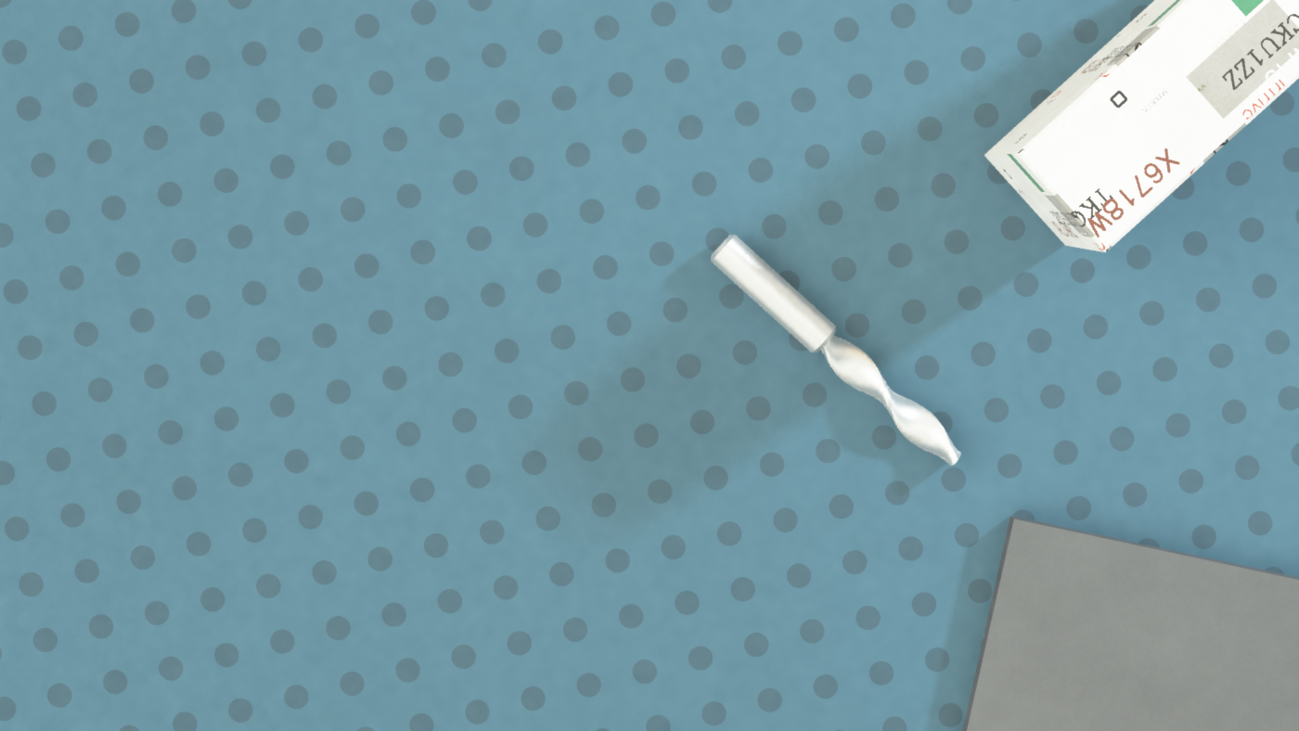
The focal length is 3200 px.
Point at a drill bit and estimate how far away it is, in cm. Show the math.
Position in the image: (830, 345)
Edges: (720, 245), (956, 460)
Size in the image = sqrt((956 - 720)^2 + (460 - 245)^2) = 319 px
Actual size ≈ 7.8 cm
Distance from the camera = focal length * actual size / size in the image = 3200 * 7.8 / 319 = 78.2 cm
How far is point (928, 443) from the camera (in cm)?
78.2
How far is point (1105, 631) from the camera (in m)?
0.783
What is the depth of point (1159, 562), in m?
0.782
